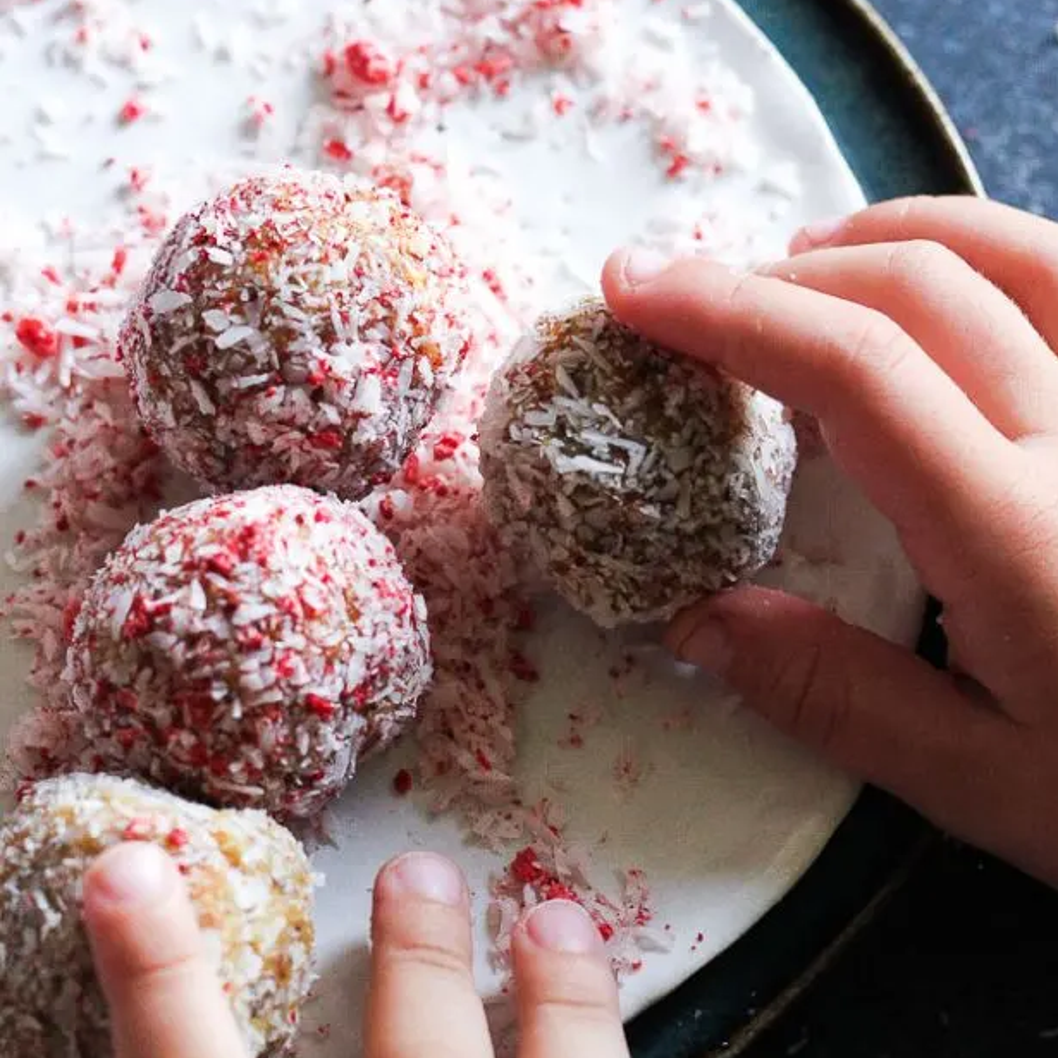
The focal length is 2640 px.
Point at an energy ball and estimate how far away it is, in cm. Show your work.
Position in the image: (248, 651)
Edge pixels: (69, 690), (422, 613)
Span in pixels = sqrt((422 - 69)**2 + (690 - 613)**2) = 361 px
Real span ~ 3.7 cm
Distance = focal length * real span / span in pixels = 2640 * 3.7 / 361 = 27.1 cm
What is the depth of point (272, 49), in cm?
32.5
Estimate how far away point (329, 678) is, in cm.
27.1
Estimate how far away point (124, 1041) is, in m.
0.256
